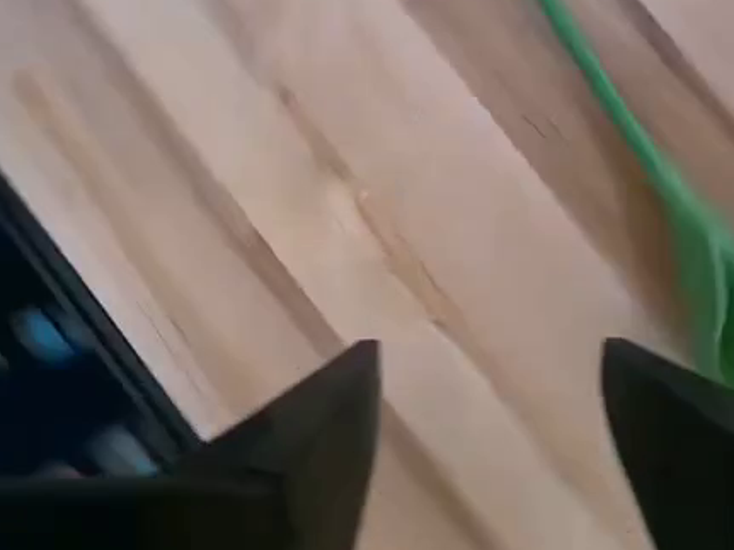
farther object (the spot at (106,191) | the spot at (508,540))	The spot at (106,191)
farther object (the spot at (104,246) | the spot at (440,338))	The spot at (104,246)
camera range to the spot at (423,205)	6.8 inches
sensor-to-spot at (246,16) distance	7.3 inches
